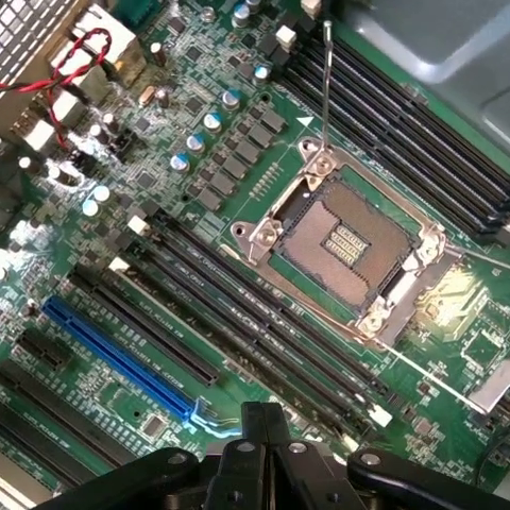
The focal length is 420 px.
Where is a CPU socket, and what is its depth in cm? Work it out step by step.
Pixel: (350, 239)
Endpoints: (303, 212), (390, 279)
Apparent size = √((390 - 303)² + (279 - 212)²) = 110 px
Physical size ≈ 5.7 cm
Distance from the camera = focal length × physical size / apparent size = 420 × 5.7 / 110 = 21.8 cm
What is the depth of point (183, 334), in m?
0.215
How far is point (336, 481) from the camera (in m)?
0.088
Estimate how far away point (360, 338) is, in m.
0.212
